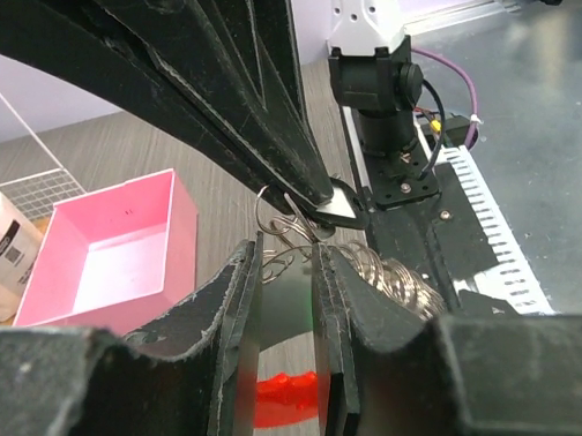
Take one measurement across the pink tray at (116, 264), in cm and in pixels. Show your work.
Real span ≈ 16.5 cm
Opposite edges: (42, 244), (195, 256)
Span in pixels = √((195 − 42)² + (256 − 244)²) = 153 px
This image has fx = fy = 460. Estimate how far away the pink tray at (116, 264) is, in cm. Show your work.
Distance = focal length × real span ÷ span in pixels = 460 × 16.5 ÷ 153 = 49.6 cm
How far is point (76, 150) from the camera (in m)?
0.74
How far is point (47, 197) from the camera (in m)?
0.65
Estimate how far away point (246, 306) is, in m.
0.09
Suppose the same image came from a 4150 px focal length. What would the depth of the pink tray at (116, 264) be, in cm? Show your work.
Distance = focal length × real span ÷ span in pixels = 4150 × 16.5 ÷ 153 = 447.5 cm
